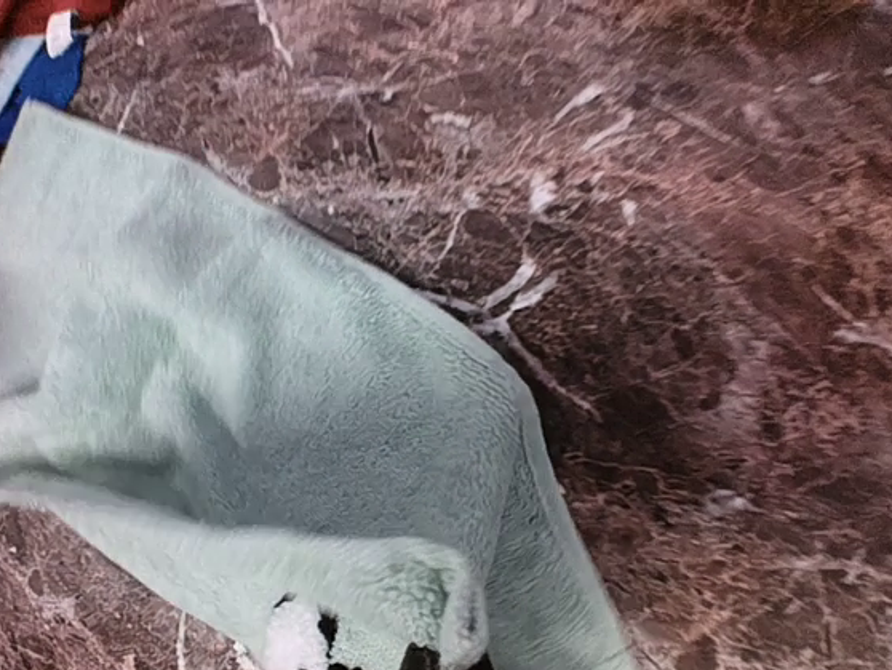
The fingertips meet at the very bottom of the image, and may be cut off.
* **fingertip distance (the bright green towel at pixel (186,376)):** 0.160 m
